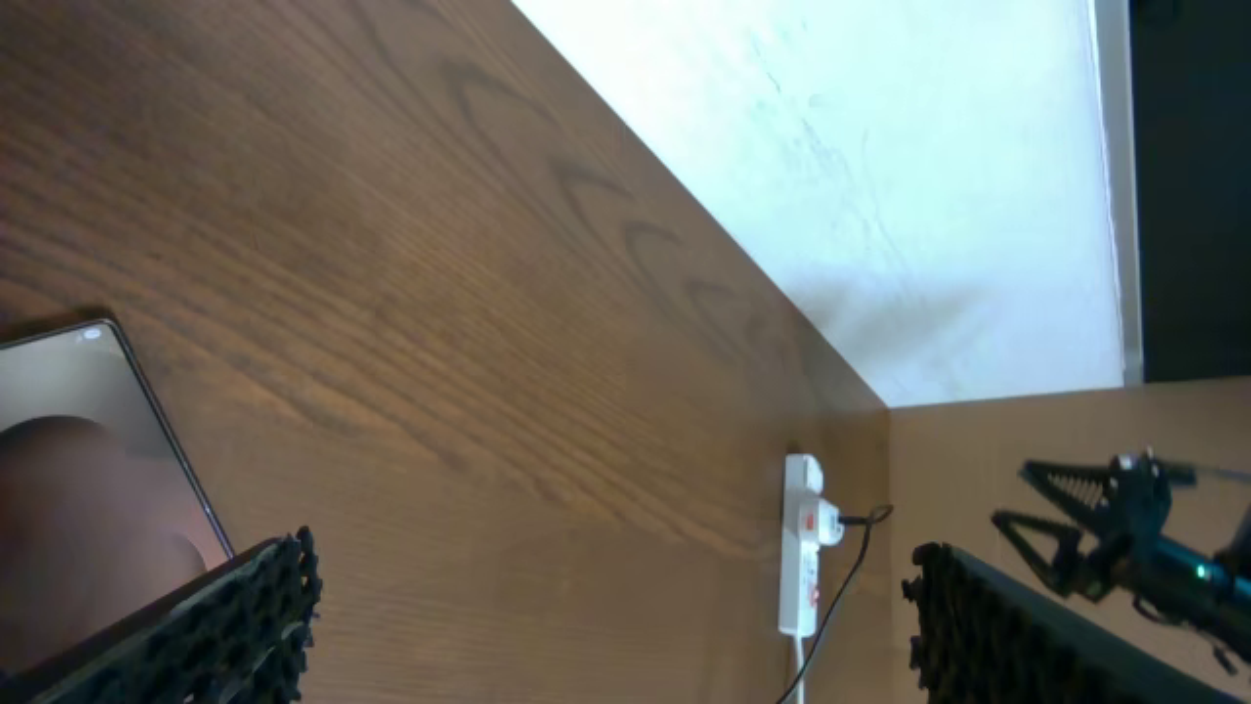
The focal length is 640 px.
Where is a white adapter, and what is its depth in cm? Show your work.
Pixel: (810, 515)
Endpoints: (808, 637), (815, 461)
Apparent span = √((815 − 808)² + (637 − 461)²) = 176 px
Physical span ≈ 20.2 cm
Depth = focal length × physical span ÷ apparent span = 640 × 20.2 ÷ 176 = 73.5 cm
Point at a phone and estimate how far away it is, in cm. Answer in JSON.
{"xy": [110, 528], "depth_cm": 24.9}
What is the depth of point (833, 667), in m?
0.83
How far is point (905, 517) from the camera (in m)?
1.08
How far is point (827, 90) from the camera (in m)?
0.53
